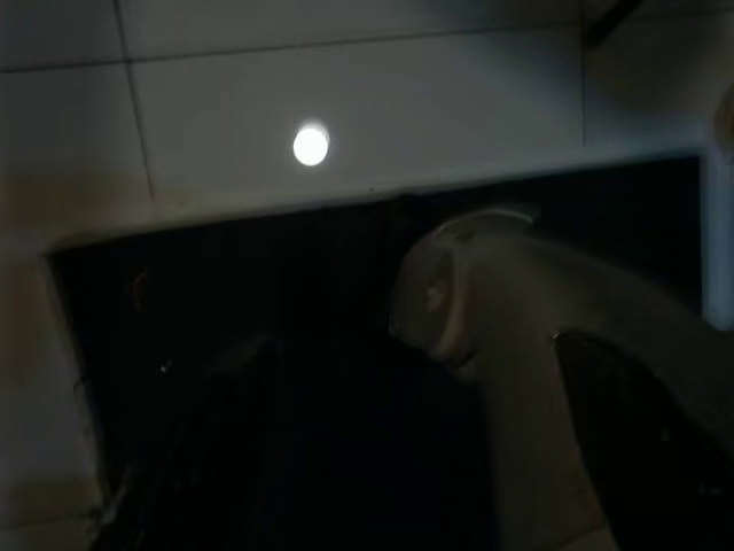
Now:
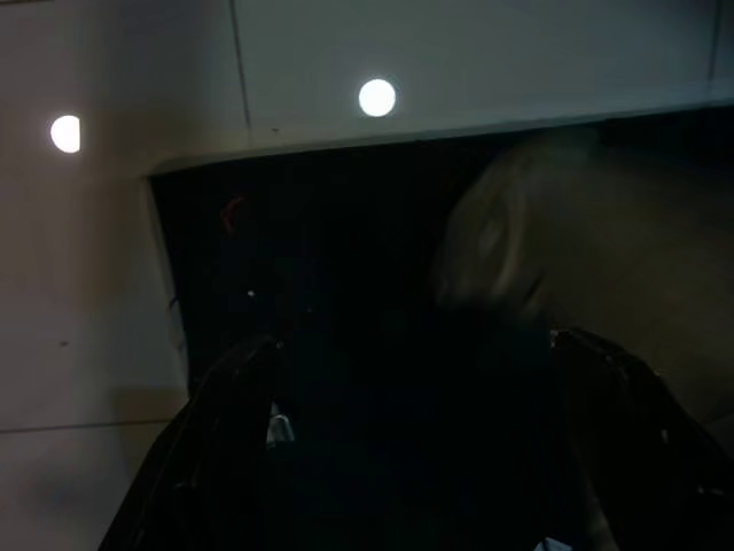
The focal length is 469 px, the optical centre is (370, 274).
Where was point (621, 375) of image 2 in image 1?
on the gripper
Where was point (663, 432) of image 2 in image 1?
on the gripper
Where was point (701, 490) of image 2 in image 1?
on the gripper
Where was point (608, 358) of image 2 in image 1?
on the gripper
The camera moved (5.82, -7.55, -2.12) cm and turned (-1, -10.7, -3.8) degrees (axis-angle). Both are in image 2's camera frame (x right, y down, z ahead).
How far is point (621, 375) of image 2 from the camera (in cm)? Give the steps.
In image 1: it moves with the camera, so can't triangulate
Depth ≈ 8.6 cm
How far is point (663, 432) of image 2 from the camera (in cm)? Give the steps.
In image 1: it moves with the camera, so can't triangulate
Depth ≈ 7.5 cm
